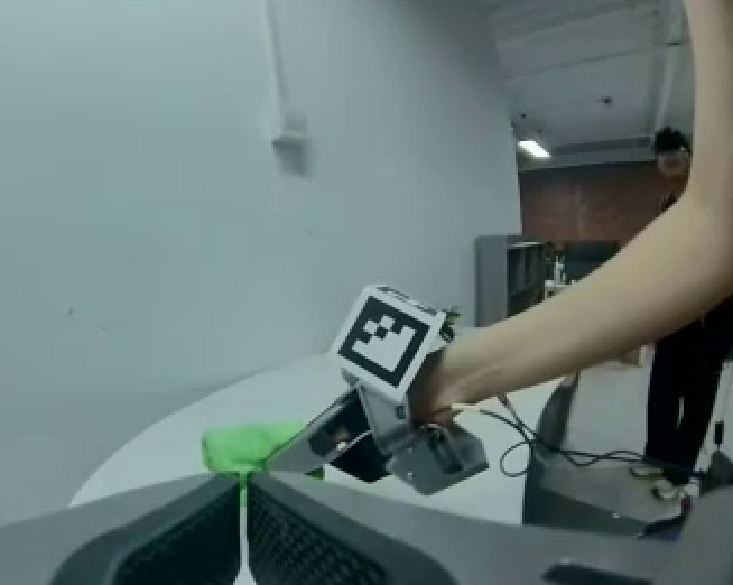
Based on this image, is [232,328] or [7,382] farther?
[232,328]

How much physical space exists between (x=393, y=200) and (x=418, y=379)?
93.6cm

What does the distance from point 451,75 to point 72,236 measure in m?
1.710

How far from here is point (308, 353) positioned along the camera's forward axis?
0.874 m

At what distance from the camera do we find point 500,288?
5.415 ft

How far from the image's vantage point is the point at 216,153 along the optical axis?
63.7 centimetres

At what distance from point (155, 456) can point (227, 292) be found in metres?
0.372

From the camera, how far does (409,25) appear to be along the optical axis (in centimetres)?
125.8

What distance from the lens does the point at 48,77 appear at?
356 mm

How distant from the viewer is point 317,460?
10.50 inches

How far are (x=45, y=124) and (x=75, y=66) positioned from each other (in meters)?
0.135

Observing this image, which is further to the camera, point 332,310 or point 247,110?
point 332,310

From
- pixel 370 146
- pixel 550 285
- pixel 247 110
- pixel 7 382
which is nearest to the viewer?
pixel 7 382

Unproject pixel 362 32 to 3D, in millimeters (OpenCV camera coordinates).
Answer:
(46, -866, 1017)

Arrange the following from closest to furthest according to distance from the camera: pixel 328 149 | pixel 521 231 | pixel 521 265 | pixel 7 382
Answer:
1. pixel 7 382
2. pixel 328 149
3. pixel 521 265
4. pixel 521 231

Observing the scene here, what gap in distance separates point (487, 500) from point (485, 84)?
2.156m

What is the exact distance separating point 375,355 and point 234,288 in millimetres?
519

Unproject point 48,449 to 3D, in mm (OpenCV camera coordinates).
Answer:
(-540, 295, 383)

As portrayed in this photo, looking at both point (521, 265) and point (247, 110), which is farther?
point (521, 265)

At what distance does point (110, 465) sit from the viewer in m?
0.364

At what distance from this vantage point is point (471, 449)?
0.279 meters

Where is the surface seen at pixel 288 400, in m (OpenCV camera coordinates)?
(-0.144, 0.212, 0.634)

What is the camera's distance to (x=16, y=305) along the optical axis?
1.143ft
